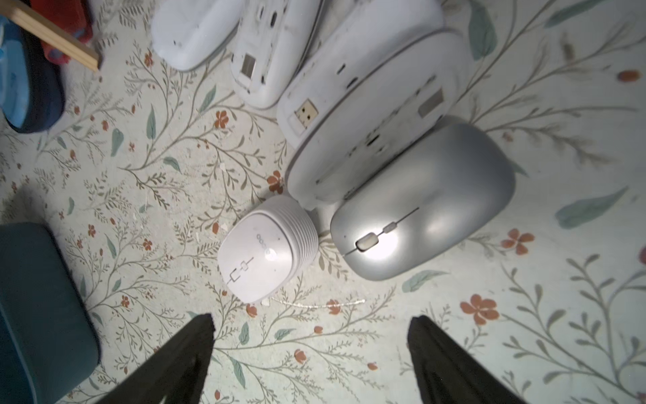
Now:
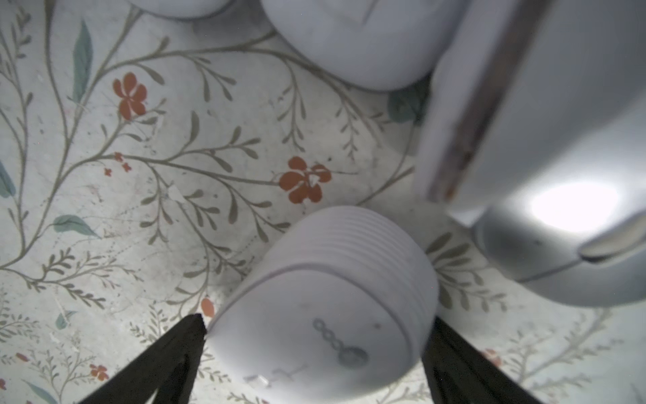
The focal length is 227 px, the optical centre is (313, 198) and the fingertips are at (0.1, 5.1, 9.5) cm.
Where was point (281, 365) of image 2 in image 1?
[244, 258]
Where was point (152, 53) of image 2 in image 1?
[236, 107]
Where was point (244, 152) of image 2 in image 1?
[257, 160]
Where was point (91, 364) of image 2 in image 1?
[145, 238]
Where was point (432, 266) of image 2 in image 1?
[318, 241]
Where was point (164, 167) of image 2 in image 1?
[222, 153]
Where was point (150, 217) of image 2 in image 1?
[207, 173]
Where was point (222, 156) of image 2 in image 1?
[248, 158]
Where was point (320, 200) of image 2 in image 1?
[281, 194]
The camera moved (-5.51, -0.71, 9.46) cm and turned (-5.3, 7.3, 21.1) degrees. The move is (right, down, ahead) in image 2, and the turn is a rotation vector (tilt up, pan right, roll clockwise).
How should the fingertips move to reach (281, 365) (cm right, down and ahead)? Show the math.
In image 1: (244, 258)
Lens distortion: small
Corrected for the turn = (244, 258) rotated by (5.3, -7.3, -21.1) degrees = (237, 265)
Shift in y = 265 - 365 = -100 px
Pixels from centre = 265 - 198 = 67 px
Depth = (focal length * move down - pixels from centre * move ahead) / shift = (227 * (-0.71) - 67 * 9.46) / (-100) = (-161.17 - 633.82) / (-100) = -794.99 / (-100) = 7.9 cm
Right of the camera ~ -1.1 cm
Down from the camera ~ 5.5 cm
From the fingertips = (right, down, depth) - fingertips = (-1.1, 5.5, 7.9) - (0.1, 5.1, 9.5) = (-1.2, 0.4, -1.6) cm
Between the fingers? yes
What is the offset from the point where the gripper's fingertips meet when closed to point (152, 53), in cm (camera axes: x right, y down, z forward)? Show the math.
In image 1: (236, 107)
Lens distortion: small
Corrected for the turn = (236, 107) rotated by (5.3, -7.3, -21.1) degrees = (164, 119)
Shift in y = 119 - 53 = 66 px
Pixels from centre = 119 - 198 = -79 px
Depth = (focal length * move down - pixels from centre * move ahead) / shift = (227 * (-0.71) - (-79) * 9.46) / 66 = (-161.17 - (-747.34)) / 66 = 586.17 / 66 = 8.9 cm
Right of the camera ~ -6.3 cm
Down from the camera ~ -5.3 cm
From the fingertips = (right, down, depth) - fingertips = (-6.3, -5.3, 8.9) - (0.1, 5.1, 9.5) = (-6.4, -10.4, -0.6) cm
Between the fingers? no
